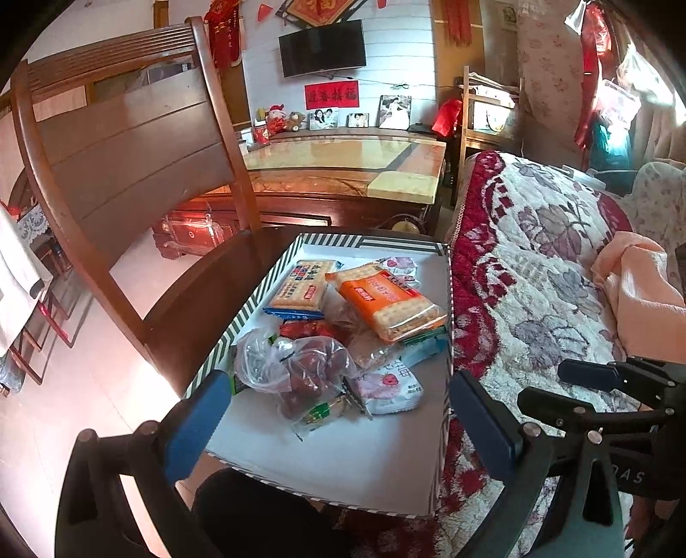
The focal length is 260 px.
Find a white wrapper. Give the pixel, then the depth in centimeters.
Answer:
[399,266], 33.0 centimeters

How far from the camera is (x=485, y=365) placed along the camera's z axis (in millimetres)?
249

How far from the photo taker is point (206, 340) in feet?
0.986

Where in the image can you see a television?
[323, 47]

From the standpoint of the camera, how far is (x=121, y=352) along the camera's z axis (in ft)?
2.738

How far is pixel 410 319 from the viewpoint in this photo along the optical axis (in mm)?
206

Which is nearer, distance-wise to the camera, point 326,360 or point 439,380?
point 326,360

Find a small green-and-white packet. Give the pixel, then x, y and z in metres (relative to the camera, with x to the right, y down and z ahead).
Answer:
(322, 414), at (-0.014, 0.094, 0.196)

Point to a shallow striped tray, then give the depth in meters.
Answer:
(253,301), 0.298 meters

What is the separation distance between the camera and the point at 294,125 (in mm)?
1897

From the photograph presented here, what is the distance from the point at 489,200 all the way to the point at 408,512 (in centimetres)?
56.0

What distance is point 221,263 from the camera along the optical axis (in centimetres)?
42.6

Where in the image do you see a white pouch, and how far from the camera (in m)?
(390, 386), 0.211 m

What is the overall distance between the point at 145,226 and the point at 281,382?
1.076ft

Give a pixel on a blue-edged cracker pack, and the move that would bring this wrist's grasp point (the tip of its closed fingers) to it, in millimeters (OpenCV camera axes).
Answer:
[300,286], offset (-45, -47, 180)

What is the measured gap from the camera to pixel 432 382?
0.222 metres

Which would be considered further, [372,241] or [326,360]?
[372,241]

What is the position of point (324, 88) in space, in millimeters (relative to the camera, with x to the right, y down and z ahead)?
(-121, -1689, 1644)

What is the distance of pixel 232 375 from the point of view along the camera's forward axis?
237mm

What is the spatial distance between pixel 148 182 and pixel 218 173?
13.8 cm

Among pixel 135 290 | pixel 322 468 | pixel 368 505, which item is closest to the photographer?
pixel 368 505

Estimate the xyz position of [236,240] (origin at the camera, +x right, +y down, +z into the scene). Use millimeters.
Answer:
(-204, -112, 487)

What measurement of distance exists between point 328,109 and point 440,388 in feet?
7.268
